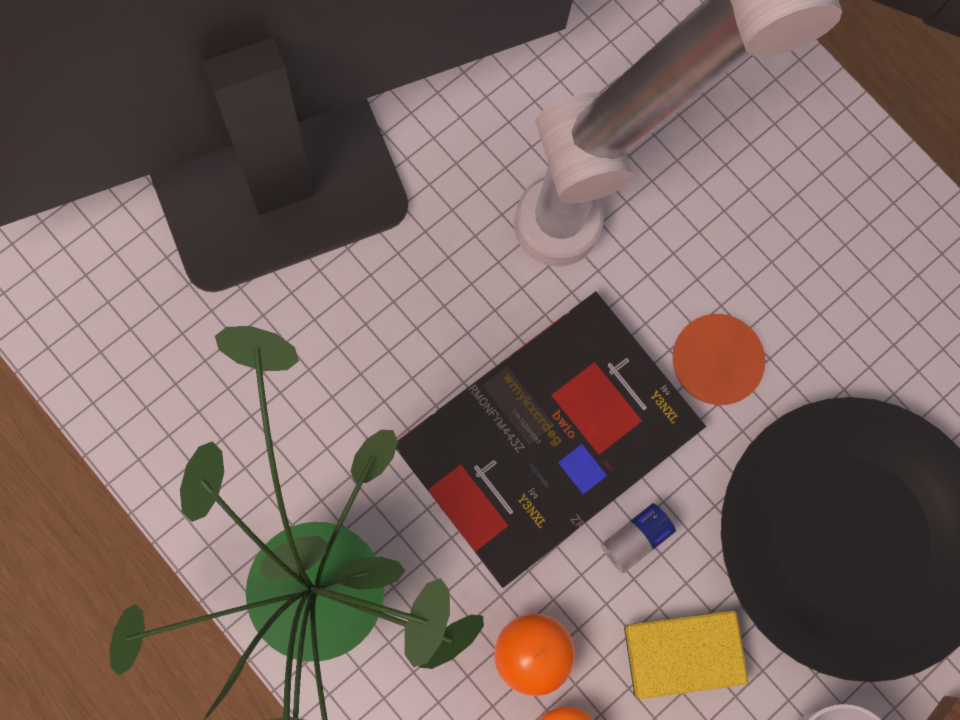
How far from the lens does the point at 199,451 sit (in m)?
0.78

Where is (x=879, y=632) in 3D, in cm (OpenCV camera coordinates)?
(36.0, 24.6, 109.1)

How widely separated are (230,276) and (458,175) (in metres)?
0.24

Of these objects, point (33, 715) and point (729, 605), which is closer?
point (729, 605)

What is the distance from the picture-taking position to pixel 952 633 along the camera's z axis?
108.1 centimetres

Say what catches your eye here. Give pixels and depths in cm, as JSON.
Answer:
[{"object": "book", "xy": [548, 438], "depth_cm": 110.1}, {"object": "sponge", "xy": [685, 654], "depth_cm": 106.1}]

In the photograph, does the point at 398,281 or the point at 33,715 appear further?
the point at 33,715

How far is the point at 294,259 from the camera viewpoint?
1.14 m

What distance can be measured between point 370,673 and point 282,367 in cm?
42.0

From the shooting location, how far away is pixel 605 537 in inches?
43.47

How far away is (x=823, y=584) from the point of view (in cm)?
110.2

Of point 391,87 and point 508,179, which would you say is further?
point 508,179

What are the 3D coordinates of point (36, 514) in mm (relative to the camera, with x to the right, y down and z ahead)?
(-676, 235, 1845)

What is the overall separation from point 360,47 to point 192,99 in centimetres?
13.8

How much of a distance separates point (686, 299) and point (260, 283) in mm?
405

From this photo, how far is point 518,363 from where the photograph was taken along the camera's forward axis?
1.11 m

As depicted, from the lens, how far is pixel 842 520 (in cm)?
111.5

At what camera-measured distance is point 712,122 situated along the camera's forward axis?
3.935 ft
